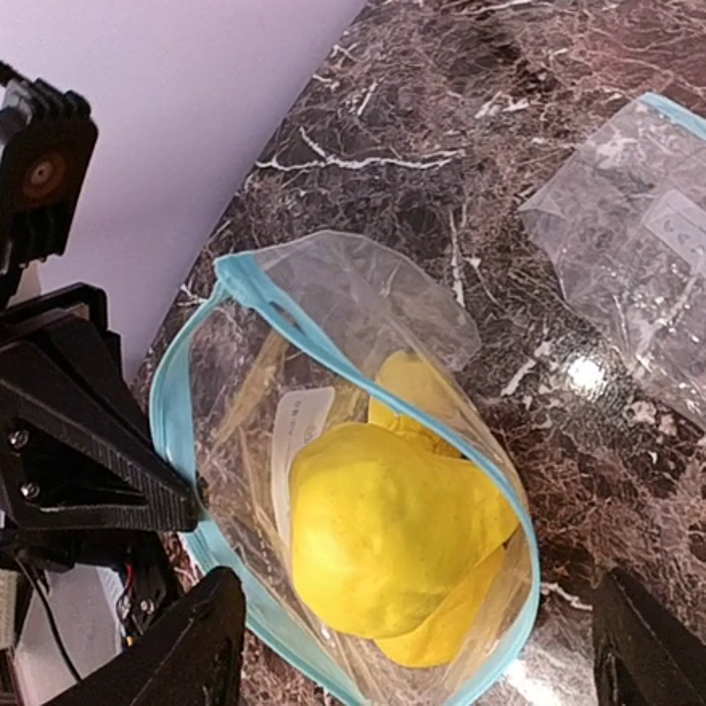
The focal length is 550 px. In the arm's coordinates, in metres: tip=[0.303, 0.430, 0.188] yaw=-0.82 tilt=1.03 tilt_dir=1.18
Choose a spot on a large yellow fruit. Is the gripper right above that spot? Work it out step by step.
Large yellow fruit: pixel (394, 520)
Going straight down, the gripper lands at: (638, 566)
Gap right in the picture ~ -0.037 m
Gap up in the picture ~ 0.019 m
Picture right, in the arm's axes = (cos(yaw), sin(yaw)) = (cos(-0.82), sin(-0.82)) = (0.682, -0.731)
Picture up, in the arm's axes = (-sin(yaw), cos(yaw)) = (0.731, 0.682)
Move = gap right * picture right + gap up * picture up = -0.037 * (0.682, -0.731) + 0.019 * (0.731, 0.682) = (-0.011, 0.040) m
Goal = tip + move = (0.303, 0.430) + (-0.011, 0.040) = (0.292, 0.470) m
Length of the move = sqrt((-0.011)**2 + 0.040**2) = 0.041 m
Lined up (within 0.02 m)? 0.041 >= 0.02, so no
